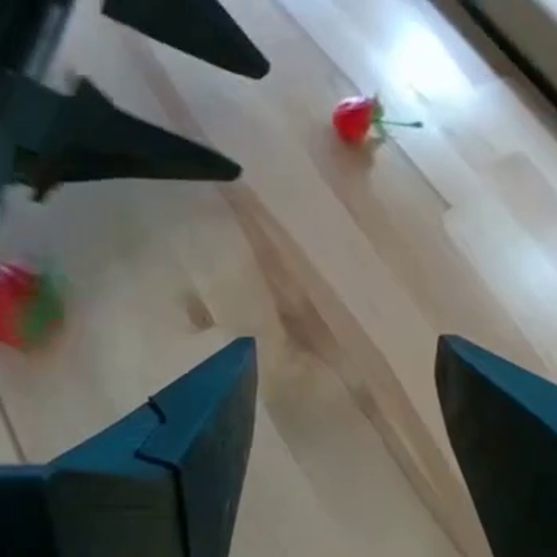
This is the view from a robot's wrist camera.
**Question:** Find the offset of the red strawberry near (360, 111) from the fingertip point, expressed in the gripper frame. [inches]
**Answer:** 0.7 to the right, 1.8 up and 7.6 forward

